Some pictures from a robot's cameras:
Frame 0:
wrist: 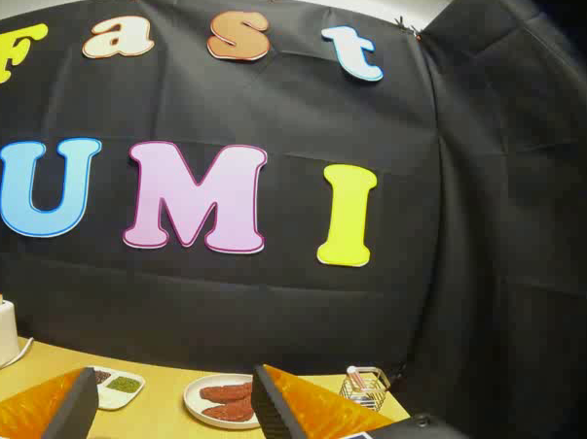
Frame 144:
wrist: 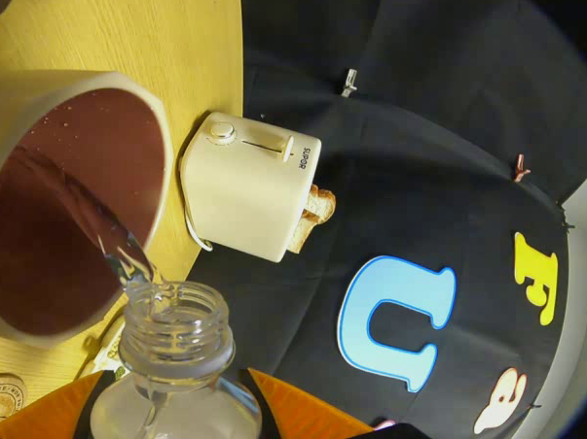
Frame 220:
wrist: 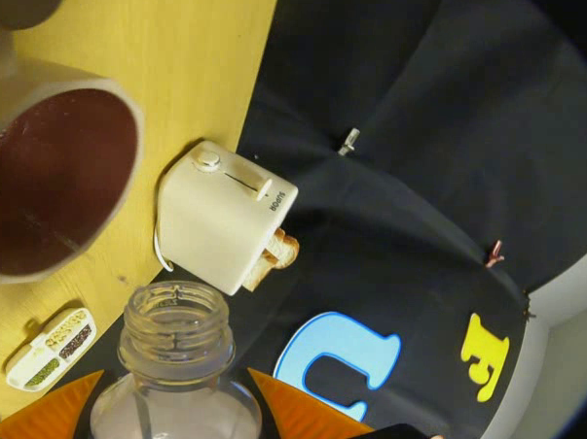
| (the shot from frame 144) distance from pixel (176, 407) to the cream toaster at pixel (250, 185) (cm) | 30.4 |
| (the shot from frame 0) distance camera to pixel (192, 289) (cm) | 72.0 |
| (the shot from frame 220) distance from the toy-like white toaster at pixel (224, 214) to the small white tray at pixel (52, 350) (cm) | 29.3 |
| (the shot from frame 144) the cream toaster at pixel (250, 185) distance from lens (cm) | 35.9 |
